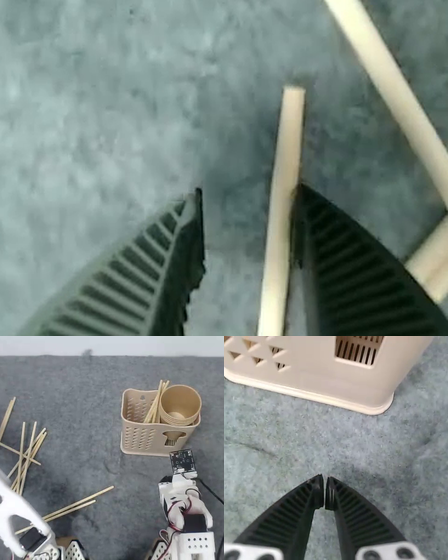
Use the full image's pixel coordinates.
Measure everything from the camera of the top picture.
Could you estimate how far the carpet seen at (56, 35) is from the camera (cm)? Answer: Approximately 12.8 cm.
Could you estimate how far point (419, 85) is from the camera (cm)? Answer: Approximately 12.1 cm.
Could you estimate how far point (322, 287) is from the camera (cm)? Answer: Approximately 9.5 cm.
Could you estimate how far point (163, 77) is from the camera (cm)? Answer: Approximately 12.7 cm.
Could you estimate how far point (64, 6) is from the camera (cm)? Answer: Approximately 12.7 cm.
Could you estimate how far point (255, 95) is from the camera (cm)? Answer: Approximately 12.6 cm.
